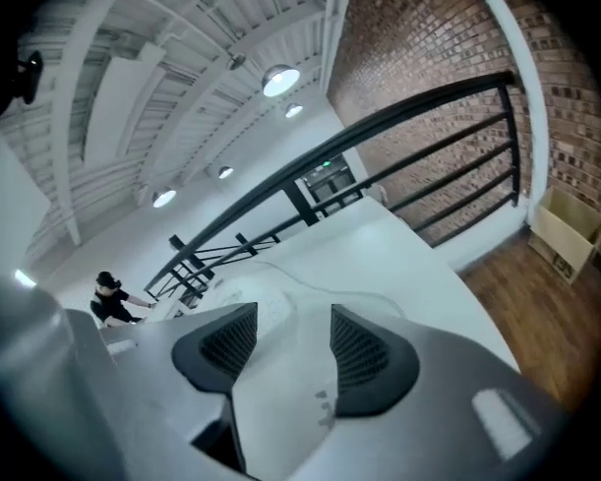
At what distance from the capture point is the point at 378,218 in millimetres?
342

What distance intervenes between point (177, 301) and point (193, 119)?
3.471 metres

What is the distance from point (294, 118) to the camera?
4045mm

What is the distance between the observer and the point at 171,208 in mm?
3542

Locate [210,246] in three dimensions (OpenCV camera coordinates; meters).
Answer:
(-2.674, 0.195, 4.036)

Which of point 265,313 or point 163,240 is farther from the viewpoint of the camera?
point 163,240

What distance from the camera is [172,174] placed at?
3.424m

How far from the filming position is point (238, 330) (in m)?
0.072

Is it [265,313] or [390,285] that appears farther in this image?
[265,313]

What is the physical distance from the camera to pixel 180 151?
9.230 ft

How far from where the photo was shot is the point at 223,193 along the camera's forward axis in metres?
5.429

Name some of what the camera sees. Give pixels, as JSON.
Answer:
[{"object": "person", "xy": [109, 300]}]

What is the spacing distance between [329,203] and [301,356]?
0.610 m

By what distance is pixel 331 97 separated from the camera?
129.20 inches

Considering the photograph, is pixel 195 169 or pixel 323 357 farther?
pixel 195 169

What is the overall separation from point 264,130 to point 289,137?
0.942 meters

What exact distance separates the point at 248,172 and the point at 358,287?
577.3 centimetres

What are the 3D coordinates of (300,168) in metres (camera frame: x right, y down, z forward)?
(0.001, -0.302, 0.585)
